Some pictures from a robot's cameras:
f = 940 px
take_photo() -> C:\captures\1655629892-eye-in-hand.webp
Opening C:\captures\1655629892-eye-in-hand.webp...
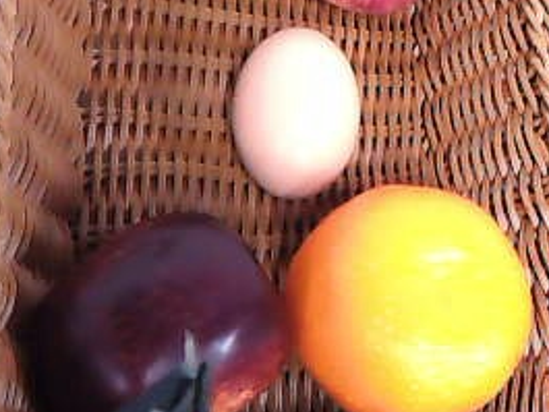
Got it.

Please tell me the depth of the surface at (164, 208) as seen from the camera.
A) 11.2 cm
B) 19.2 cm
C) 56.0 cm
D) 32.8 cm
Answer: D) 32.8 cm
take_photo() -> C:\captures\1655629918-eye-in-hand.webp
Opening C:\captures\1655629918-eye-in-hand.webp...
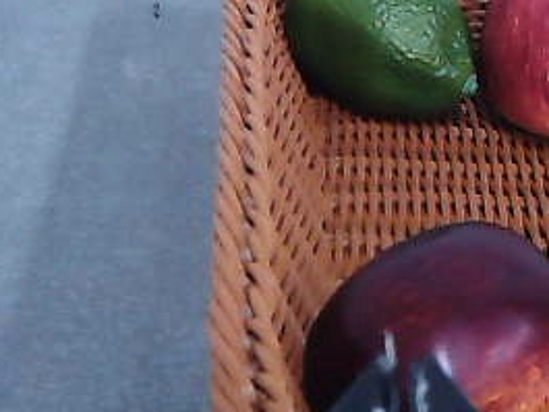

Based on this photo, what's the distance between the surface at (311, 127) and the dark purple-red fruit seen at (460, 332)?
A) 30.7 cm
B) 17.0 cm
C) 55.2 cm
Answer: B) 17.0 cm
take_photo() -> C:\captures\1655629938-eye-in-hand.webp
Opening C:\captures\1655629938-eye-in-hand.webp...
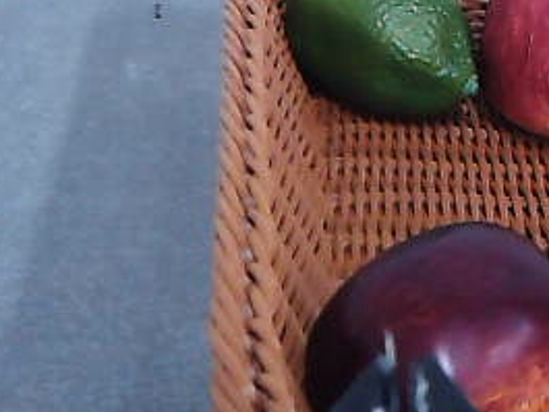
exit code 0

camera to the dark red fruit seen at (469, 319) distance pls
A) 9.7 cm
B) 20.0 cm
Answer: B) 20.0 cm
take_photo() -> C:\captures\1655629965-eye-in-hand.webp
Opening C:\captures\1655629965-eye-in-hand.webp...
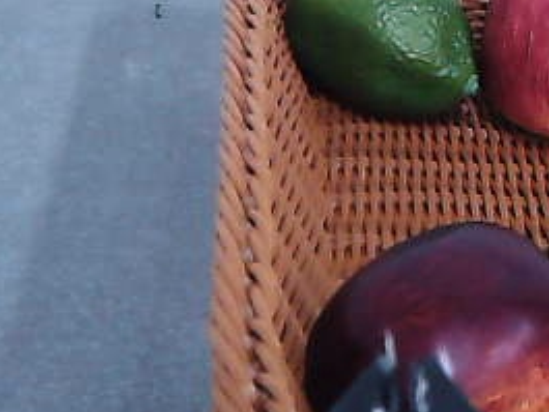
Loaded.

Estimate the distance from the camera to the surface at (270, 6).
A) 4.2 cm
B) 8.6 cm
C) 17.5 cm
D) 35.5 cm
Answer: D) 35.5 cm
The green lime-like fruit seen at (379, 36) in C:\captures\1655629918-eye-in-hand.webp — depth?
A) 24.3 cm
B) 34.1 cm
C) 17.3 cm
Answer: B) 34.1 cm
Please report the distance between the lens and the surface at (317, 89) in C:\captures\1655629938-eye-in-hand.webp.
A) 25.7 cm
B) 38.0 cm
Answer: B) 38.0 cm
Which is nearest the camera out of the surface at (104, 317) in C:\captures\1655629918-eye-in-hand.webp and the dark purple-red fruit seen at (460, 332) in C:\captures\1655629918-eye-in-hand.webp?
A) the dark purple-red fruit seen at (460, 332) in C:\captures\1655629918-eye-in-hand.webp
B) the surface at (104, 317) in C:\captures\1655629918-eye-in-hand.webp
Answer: A) the dark purple-red fruit seen at (460, 332) in C:\captures\1655629918-eye-in-hand.webp
